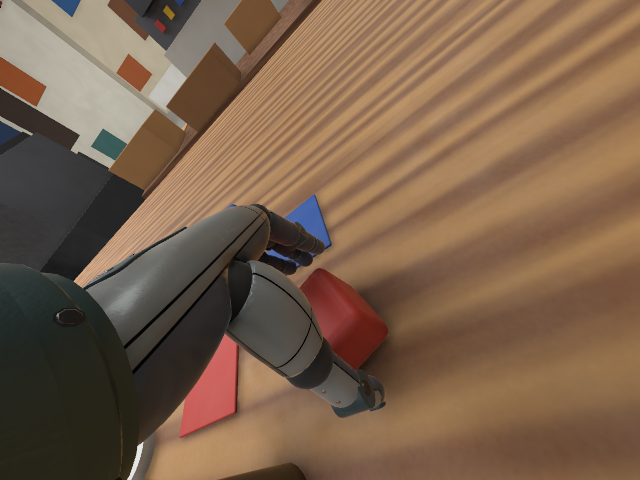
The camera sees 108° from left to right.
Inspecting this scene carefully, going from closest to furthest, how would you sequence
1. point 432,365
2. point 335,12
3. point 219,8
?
point 432,365 < point 335,12 < point 219,8

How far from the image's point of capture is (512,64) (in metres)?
0.23

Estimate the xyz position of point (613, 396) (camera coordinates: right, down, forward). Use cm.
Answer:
(13.8, 7.4, 11.0)

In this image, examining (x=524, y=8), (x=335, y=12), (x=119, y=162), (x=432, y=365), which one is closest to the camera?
(x=432, y=365)

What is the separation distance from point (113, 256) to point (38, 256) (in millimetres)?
2798

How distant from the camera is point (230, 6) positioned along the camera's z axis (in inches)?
90.46

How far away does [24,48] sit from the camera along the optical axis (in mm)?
3500

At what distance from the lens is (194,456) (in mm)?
249

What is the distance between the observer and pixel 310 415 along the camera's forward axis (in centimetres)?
19.4

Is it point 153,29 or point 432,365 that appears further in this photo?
point 153,29

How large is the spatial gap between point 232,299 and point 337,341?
0.10 m

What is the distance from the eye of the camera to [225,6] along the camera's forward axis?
229.1cm

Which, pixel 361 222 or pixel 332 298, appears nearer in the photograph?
pixel 332 298

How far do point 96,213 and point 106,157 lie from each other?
3094mm

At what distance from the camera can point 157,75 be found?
13.217ft

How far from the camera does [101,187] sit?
10.325ft

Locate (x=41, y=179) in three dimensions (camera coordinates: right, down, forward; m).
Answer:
(-3.136, -0.681, 2.638)

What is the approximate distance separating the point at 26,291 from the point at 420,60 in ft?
1.44

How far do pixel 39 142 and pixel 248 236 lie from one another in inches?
177.22

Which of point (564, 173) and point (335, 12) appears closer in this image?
point (564, 173)

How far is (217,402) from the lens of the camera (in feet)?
0.85

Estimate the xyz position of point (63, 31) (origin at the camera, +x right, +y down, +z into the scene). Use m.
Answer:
(-3.789, -3.080, 3.461)

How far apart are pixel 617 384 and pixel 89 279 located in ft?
6.03
